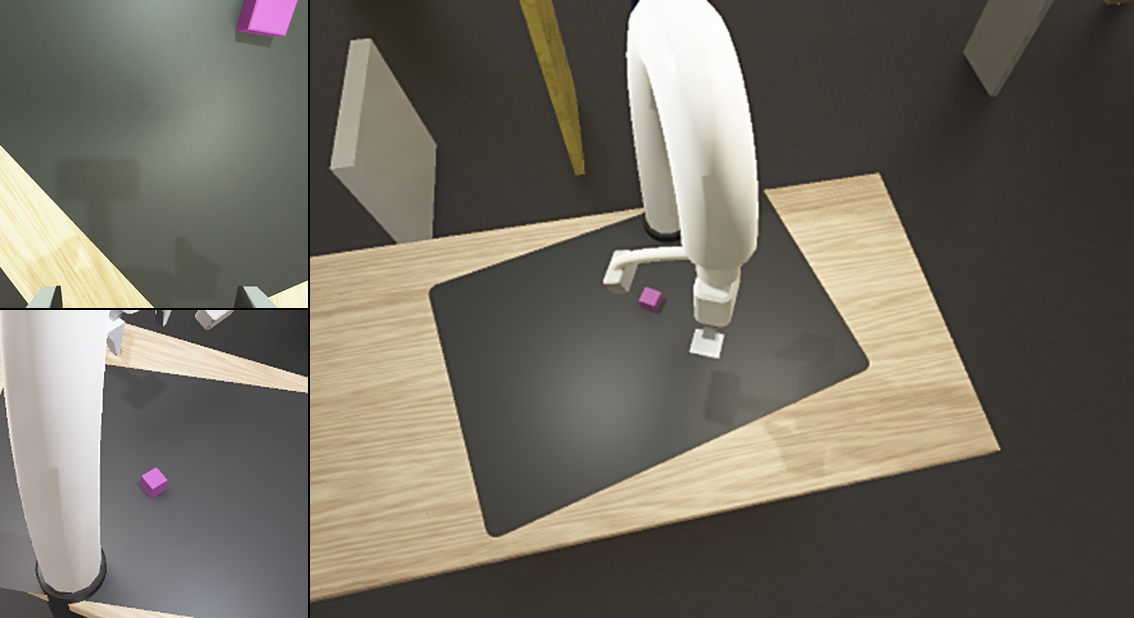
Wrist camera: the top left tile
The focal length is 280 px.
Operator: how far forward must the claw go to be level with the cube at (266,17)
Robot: 12.1 cm in the pointing direction.
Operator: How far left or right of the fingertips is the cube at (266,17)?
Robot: Close to 8.9 cm right.
